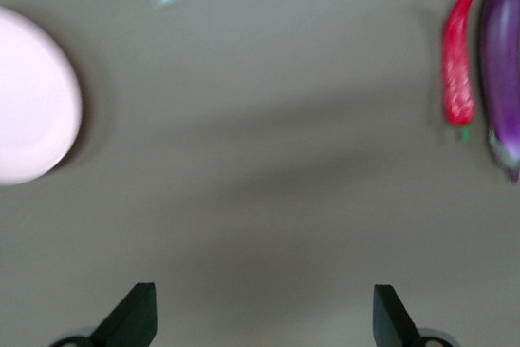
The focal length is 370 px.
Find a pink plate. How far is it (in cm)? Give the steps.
Location: (32, 101)
Endpoints: (32, 22), (32, 179)
Span in the image = 179 - 22 = 157 px
Physical span ~ 18.4 cm
Distance = focal length * physical span / span in the image = 370 * 18.4 / 157 = 43.4 cm
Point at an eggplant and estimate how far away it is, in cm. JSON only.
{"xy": [502, 6], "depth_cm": 39.0}
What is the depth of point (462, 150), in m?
0.47
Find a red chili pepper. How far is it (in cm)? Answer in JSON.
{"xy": [458, 96], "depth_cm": 42.9}
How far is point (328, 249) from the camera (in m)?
0.50
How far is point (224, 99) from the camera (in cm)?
44.5
